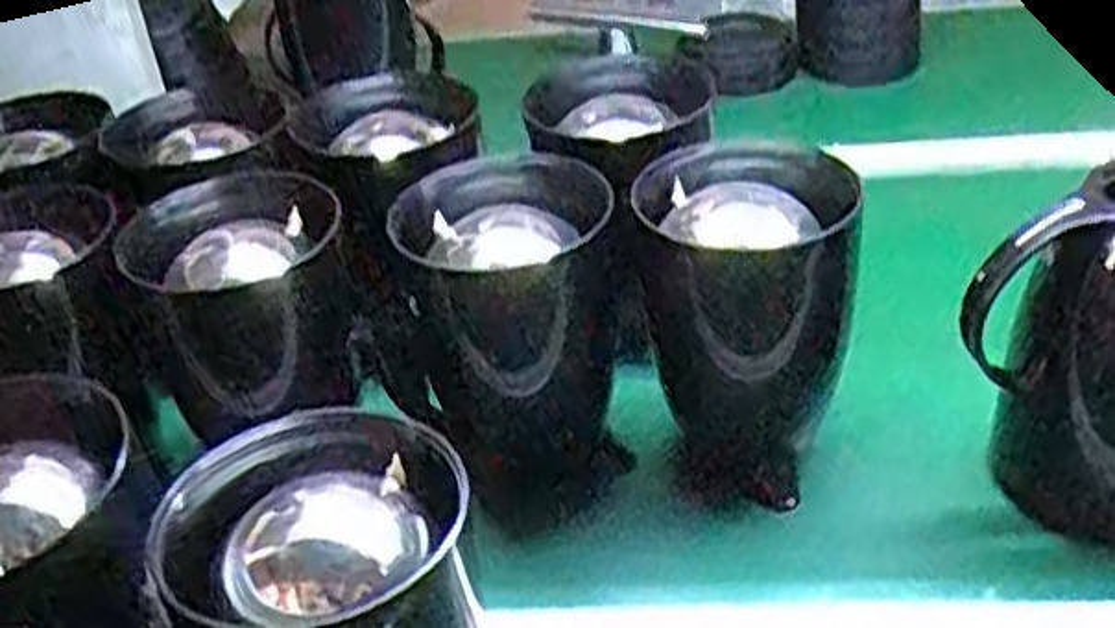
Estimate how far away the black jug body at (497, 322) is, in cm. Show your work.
Endpoints: (484, 155), (582, 511)
Actual size ≈ 23.3 cm
Size in the image = √((582 - 484)² + (511 - 155)²) = 369 px
Focal length ≈ 1180 px
Distance from the camera = focal length · actual size / size in the image = 1180 · 23.3 / 369 = 74.5 cm
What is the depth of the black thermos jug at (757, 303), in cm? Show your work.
Endpoints: (748, 138), (722, 506)
Actual size ≈ 22.9 cm
Size in the image = √((748 - 722)² + (506 - 138)²) = 369 px
Distance from the camera = focal length · actual size / size in the image = 1180 · 22.9 / 369 = 73.2 cm
